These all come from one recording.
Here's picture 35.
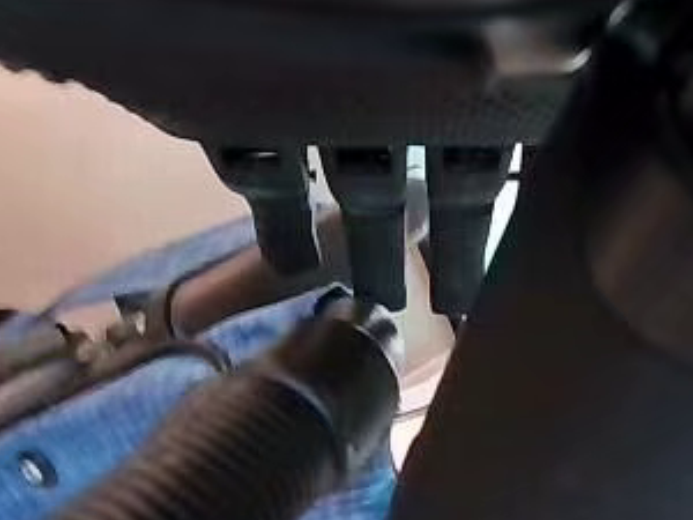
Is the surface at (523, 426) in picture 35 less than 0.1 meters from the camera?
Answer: Yes.
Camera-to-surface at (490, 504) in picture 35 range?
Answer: 0.060 meters.
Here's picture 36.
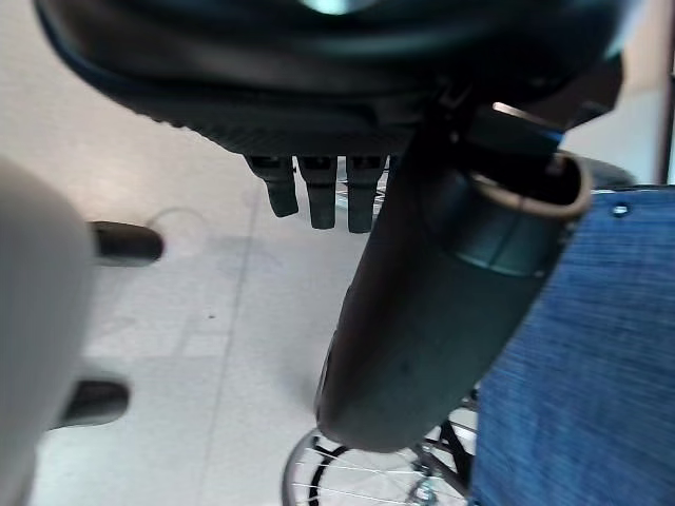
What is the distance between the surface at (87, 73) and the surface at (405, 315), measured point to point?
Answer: 0.067 meters.
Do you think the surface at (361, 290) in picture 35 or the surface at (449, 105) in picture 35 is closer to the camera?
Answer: The surface at (449, 105) in picture 35.
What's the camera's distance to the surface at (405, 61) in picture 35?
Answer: 0.064 meters.
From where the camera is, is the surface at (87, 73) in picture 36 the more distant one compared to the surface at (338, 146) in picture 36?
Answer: No.
